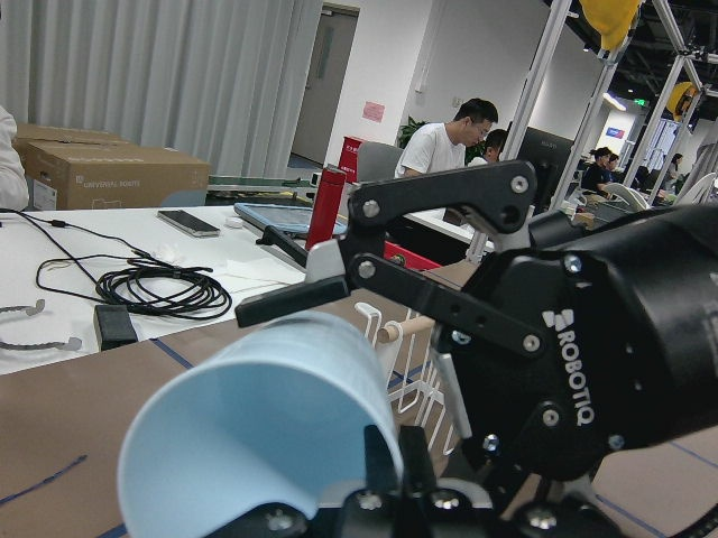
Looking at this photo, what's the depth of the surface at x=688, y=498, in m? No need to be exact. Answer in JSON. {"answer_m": 0.64}
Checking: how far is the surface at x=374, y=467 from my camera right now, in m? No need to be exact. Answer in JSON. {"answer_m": 0.13}
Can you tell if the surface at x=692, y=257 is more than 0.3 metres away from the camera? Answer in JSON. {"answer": false}
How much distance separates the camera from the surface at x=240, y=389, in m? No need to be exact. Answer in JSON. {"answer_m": 0.19}
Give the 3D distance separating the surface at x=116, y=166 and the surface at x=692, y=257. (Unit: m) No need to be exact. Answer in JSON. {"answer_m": 2.91}
